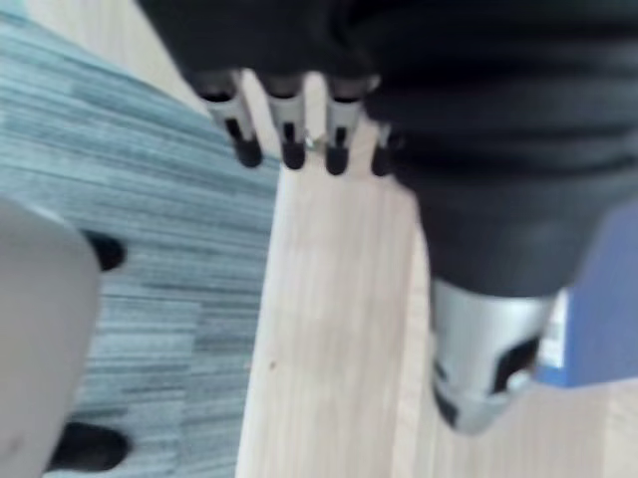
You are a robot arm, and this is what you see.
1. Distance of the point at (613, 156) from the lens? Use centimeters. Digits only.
4.7
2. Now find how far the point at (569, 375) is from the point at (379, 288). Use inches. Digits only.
16.6
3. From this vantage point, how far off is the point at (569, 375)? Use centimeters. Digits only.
27.7
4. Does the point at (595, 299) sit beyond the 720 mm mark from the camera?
No
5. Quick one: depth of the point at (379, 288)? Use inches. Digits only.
27.0
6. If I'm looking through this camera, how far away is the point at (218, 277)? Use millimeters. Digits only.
588
